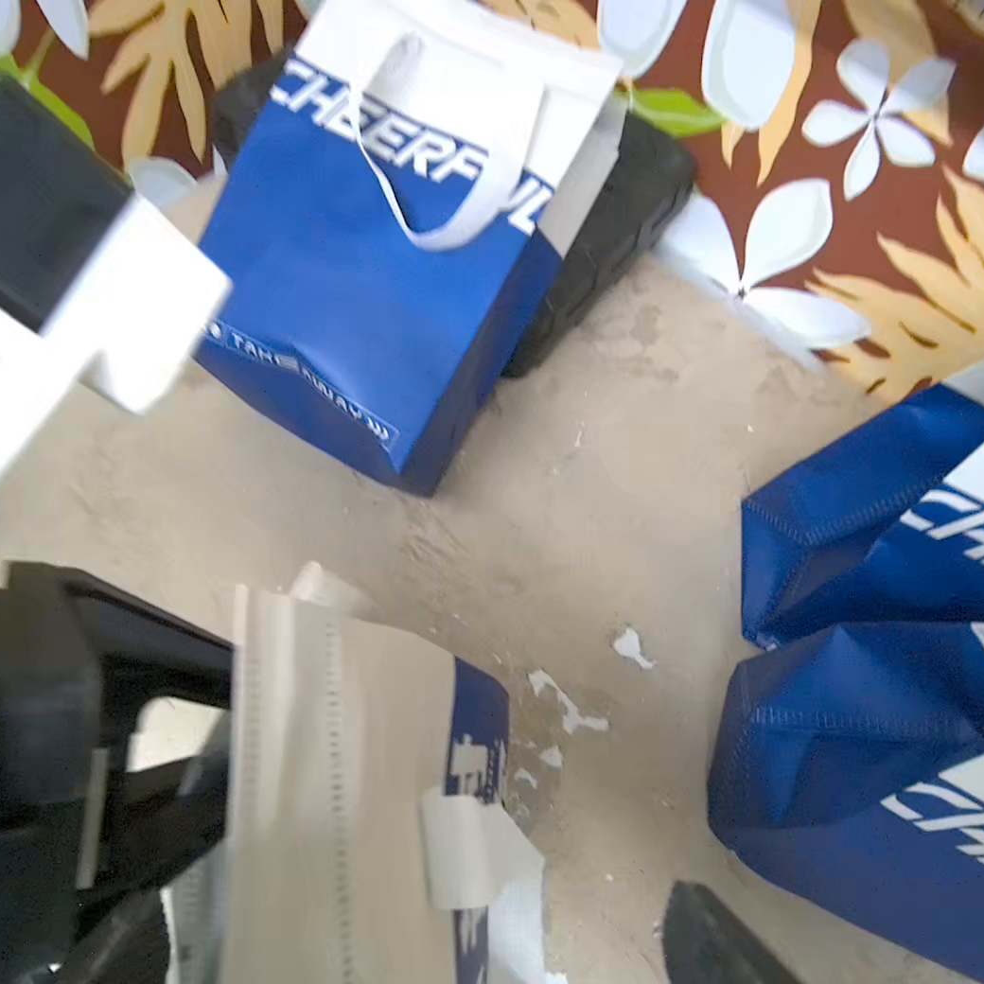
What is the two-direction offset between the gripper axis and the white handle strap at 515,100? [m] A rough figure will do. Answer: right by 0.06 m / up by 0.15 m
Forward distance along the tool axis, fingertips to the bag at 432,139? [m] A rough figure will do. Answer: approx. 0.40 m
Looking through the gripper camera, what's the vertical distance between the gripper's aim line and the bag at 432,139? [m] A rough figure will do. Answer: up by 0.13 m
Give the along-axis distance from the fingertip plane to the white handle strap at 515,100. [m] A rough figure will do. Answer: approx. 0.39 m
